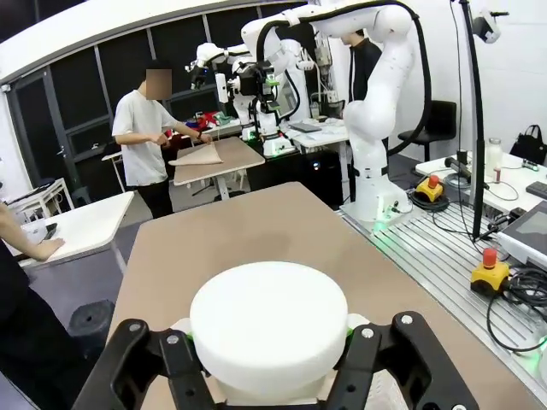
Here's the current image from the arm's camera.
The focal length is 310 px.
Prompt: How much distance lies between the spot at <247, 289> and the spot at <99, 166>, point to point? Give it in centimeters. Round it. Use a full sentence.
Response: The spot at <247, 289> and the spot at <99, 166> are 523 centimeters apart.

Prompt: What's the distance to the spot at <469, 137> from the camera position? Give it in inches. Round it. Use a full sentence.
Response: The estimated depth of the spot at <469, 137> from the camera is 103 inches.

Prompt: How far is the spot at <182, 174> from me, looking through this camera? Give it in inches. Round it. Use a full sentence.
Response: Measured from the camera, the spot at <182, 174> is 79 inches away.

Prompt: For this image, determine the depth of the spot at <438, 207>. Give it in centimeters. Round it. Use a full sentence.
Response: The depth of the spot at <438, 207> is 101 centimeters.

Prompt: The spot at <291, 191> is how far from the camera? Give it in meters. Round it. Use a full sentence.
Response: The spot at <291, 191> sits 1.05 meters from the camera.

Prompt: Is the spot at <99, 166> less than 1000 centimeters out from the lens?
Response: yes

